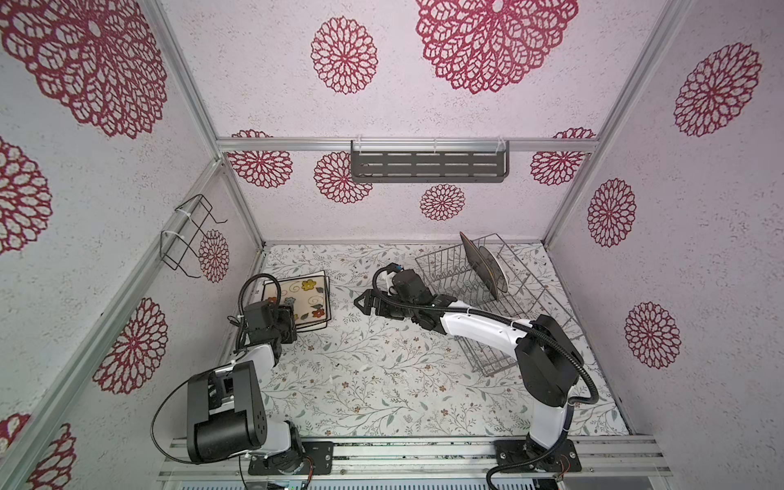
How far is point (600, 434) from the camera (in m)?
0.804
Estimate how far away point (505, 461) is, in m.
0.748
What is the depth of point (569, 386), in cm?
50.1
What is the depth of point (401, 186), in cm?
109.4
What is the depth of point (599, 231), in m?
0.996
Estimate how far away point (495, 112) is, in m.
0.889
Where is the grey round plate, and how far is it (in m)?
(495, 268), 0.935 m
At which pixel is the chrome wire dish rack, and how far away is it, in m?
(483, 272), 1.062 m
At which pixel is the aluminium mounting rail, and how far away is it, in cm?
(522, 456), 75.5 cm
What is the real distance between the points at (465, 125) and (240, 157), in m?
0.719
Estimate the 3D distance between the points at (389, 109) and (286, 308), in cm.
63.8
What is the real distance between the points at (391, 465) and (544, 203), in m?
1.014
